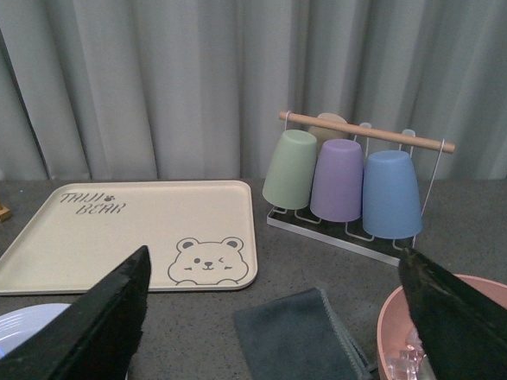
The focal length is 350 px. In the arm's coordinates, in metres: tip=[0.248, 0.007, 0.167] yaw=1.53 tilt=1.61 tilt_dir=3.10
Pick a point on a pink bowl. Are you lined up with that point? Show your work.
Pink bowl: pixel (395, 328)
Going straight down, the gripper lands: below the image
Offset right in the image ~ 0.142 m
Offset up in the image ~ 0.157 m
Image right, in the arm's axes = (cos(yaw), sin(yaw)) = (cos(1.53), sin(1.53)) = (0.041, 0.999)
Image up, in the arm's axes = (-sin(yaw), cos(yaw)) = (-0.999, 0.041)
Move = offset right * image right + offset up * image up = 0.142 * (0.041, 0.999) + 0.157 * (-0.999, 0.041) = (-0.151, 0.148) m
Goal = tip + move = (0.248, 0.007) + (-0.151, 0.148) = (0.097, 0.155) m
Length of the move = sqrt((-0.151)**2 + 0.148**2) = 0.211 m
Lined up (within 0.02 m)? 0.211 >= 0.02, so no
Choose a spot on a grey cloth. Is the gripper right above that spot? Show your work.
Grey cloth: pixel (295, 335)
Going straight down, the gripper lands: below the image
Offset right in the image ~ 0.047 m
Offset up in the image ~ 0.187 m
Image right, in the arm's axes = (cos(yaw), sin(yaw)) = (cos(1.53), sin(1.53)) = (0.041, 0.999)
Image up, in the arm's axes = (-sin(yaw), cos(yaw)) = (-0.999, 0.041)
Move = offset right * image right + offset up * image up = 0.047 * (0.041, 0.999) + 0.187 * (-0.999, 0.041) = (-0.185, 0.055) m
Goal = tip + move = (0.248, 0.007) + (-0.185, 0.055) = (0.063, 0.062) m
Length of the move = sqrt((-0.185)**2 + 0.055**2) = 0.193 m
Lined up (within 0.02 m)? 0.193 >= 0.02, so no
